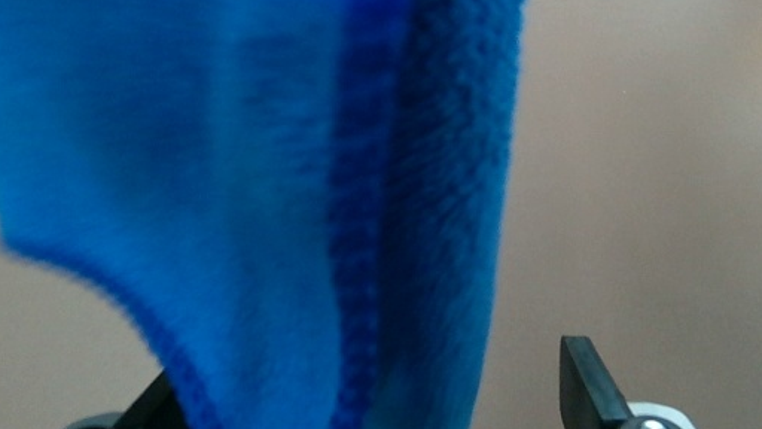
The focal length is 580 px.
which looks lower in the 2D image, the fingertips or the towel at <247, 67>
The fingertips
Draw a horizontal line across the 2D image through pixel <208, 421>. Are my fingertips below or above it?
Above
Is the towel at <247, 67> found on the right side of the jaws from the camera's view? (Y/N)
N
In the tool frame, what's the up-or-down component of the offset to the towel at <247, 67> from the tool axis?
Up: 3.1 inches
